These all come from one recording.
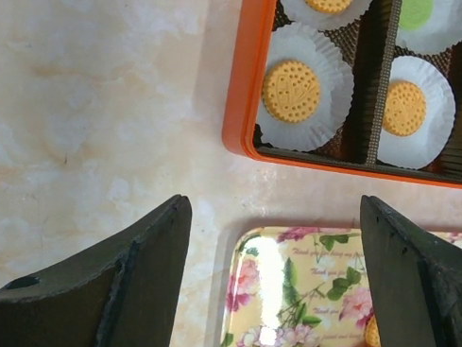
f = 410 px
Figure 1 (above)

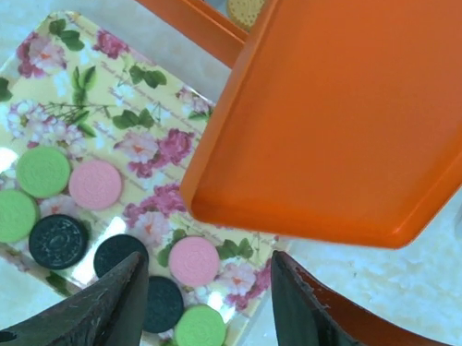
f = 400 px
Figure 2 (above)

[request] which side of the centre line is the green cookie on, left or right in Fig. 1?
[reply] right
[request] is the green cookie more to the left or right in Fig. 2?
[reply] left
